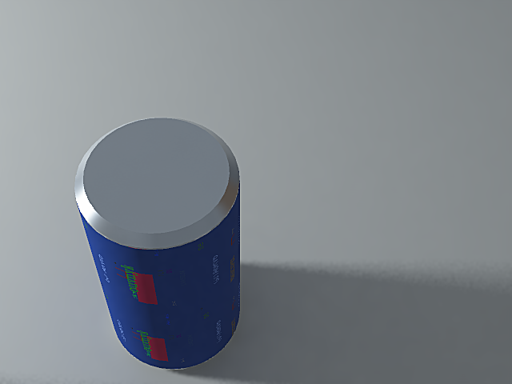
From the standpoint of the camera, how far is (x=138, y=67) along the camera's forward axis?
1.666ft

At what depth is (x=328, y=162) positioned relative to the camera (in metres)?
0.463

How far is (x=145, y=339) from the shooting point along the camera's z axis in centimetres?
35.4

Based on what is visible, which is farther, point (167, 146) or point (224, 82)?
point (224, 82)

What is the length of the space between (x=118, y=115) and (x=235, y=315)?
0.170 meters

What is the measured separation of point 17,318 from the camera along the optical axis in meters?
0.398

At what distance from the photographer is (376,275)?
417mm

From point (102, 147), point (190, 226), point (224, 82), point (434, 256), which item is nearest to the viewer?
point (190, 226)

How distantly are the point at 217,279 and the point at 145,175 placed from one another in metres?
0.057

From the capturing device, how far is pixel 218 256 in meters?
0.312

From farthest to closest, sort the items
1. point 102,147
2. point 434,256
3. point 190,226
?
point 434,256 → point 102,147 → point 190,226

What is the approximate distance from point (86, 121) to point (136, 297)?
0.625 ft

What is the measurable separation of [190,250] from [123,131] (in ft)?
0.196

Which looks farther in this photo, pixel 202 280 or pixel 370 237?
pixel 370 237

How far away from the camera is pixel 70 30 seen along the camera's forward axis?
52.8 cm

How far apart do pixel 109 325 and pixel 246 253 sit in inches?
3.32

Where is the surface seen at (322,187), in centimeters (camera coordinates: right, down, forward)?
(3.9, -0.3, 45.2)

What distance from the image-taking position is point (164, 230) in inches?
11.28

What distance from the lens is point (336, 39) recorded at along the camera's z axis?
0.527 metres

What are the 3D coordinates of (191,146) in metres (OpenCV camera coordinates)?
(-0.026, -0.019, 0.311)

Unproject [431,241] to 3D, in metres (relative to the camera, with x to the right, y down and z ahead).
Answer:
(0.099, 0.028, 0.431)

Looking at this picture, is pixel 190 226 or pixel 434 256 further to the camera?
pixel 434 256
